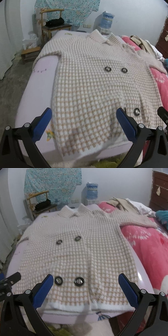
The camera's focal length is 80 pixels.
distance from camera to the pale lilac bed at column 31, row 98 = 18.1 cm
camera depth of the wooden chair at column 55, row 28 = 81.6 cm
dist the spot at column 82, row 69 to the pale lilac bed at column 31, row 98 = 17.7 cm
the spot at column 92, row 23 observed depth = 131.8 cm
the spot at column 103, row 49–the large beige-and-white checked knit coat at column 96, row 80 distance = 21.1 cm
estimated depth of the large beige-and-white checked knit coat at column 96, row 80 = 23.3 cm
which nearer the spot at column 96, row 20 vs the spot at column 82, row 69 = The spot at column 82, row 69
